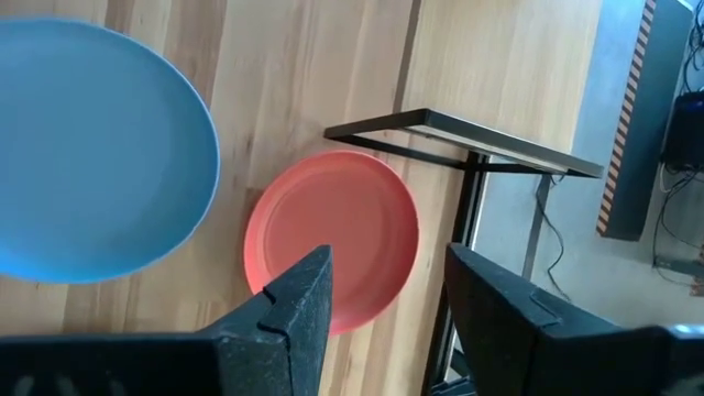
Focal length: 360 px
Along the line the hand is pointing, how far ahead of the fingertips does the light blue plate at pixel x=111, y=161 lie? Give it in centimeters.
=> 19.8 cm.
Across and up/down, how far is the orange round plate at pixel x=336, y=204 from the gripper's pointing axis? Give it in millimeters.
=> 36 mm left / 89 mm down.
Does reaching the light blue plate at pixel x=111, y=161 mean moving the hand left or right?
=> Left.
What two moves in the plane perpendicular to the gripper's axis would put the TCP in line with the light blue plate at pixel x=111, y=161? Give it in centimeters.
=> 22.2 cm left / 2.1 cm down.
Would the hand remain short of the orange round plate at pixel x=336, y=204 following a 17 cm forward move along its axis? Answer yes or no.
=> Yes.
